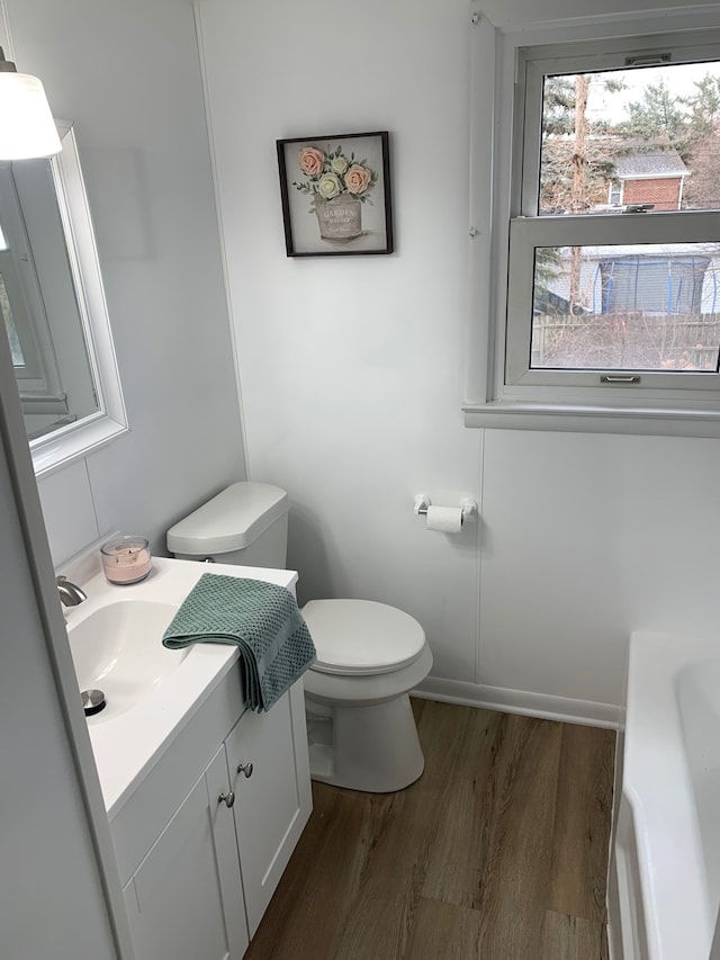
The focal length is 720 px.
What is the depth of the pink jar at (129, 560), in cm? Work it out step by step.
Opposite edges: (101, 560), (151, 560)
Actual size ≈ 12.3 cm
Apparent size = 151 − 101 = 50 px
Depth = focal length × actual size ÷ apparent size = 720 × 12.3 ÷ 50 = 177.1 cm
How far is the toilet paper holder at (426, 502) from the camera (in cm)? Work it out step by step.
Opposite edges: (413, 507), (477, 513)
Actual size ≈ 20.7 cm
Apparent size = √((477 − 413)² + (513 − 507)²) = 64 px
Depth = focal length × actual size ÷ apparent size = 720 × 20.7 ÷ 64 = 232.9 cm
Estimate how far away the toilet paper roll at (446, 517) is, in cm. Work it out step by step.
Opposite edges: (425, 519), (462, 519)
Actual size ≈ 11.7 cm
Apparent size = 462 − 425 = 37 px
Depth = focal length × actual size ÷ apparent size = 720 × 11.7 ÷ 37 = 227.7 cm
